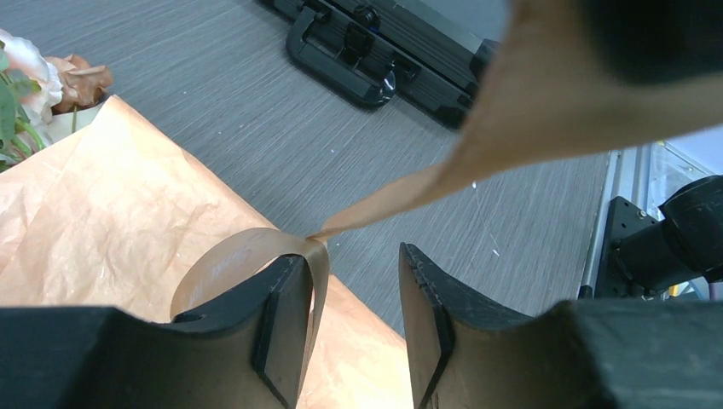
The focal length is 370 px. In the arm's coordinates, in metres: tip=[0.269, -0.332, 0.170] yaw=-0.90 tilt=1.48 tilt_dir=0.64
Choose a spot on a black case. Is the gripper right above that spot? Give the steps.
Black case: at (395, 48)
Going straight down, the gripper lands at: (299, 344)
Gap right in the image ≈ 0.068 m
Gap up in the image ≈ 0.300 m
Image right, in the arm's axes = (cos(yaw), sin(yaw)) = (cos(-0.90), sin(-0.90)) = (0.622, -0.783)
Image up, in the arm's axes = (-sin(yaw), cos(yaw)) = (0.783, 0.622)
Move = gap right × image right + gap up × image up = 0.068 × (0.622, -0.783) + 0.300 × (0.783, 0.622) = (0.277, 0.133) m
New position = tip + move = (0.269, -0.332) + (0.277, 0.133) = (0.546, -0.199) m
Distance to move = √(0.277² + 0.133²) = 0.307 m
Lined up (within 0.02 m)? 0.307 ≥ 0.02, so no
